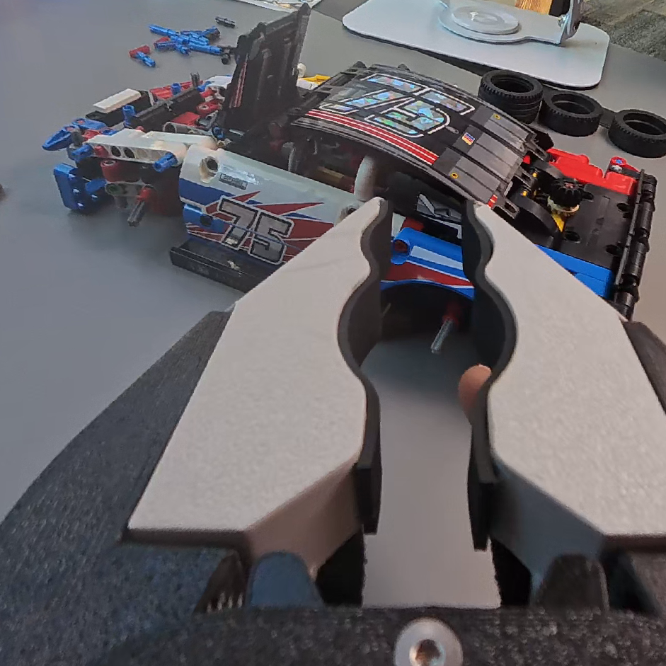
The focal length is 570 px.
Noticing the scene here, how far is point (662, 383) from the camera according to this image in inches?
3.01

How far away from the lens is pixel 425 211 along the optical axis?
0.651 ft

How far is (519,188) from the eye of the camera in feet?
0.695

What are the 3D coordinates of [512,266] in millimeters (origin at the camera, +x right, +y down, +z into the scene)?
(34, -13, 102)

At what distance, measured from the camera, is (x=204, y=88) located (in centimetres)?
31.0

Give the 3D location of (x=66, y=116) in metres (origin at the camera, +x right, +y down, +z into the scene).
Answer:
(-0.149, -0.128, 0.345)

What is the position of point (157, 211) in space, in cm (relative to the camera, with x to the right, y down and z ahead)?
(-8.0, -6.1, 28.3)

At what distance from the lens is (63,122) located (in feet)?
1.113

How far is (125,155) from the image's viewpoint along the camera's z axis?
259mm

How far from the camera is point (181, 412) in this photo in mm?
84

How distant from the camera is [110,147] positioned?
26.2 cm

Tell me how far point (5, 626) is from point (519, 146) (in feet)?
0.722

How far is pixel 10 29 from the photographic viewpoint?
0.424 metres
